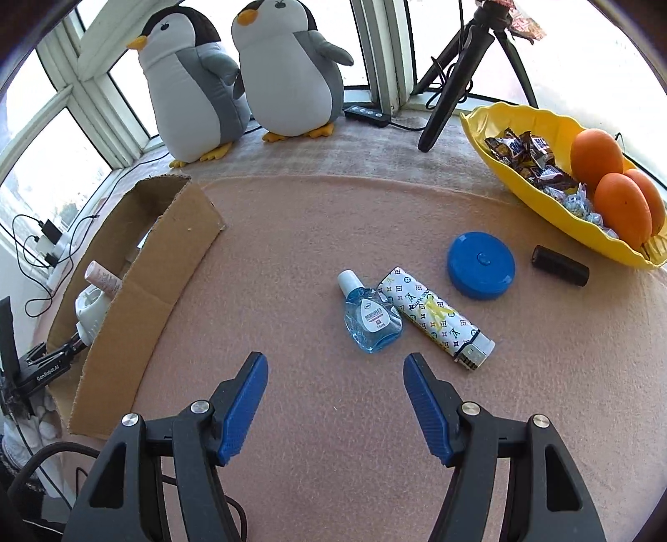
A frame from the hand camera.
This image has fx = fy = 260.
### After the wrist spins the camera half a turn around its viewing axis, where would the blue lid be relative to the small bottle at 374,322: right or left?
Left

### If the small bottle at 374,322 stays put and the blue lid is nudged sideways toward it, is the blue lid nudged right or left?
Left

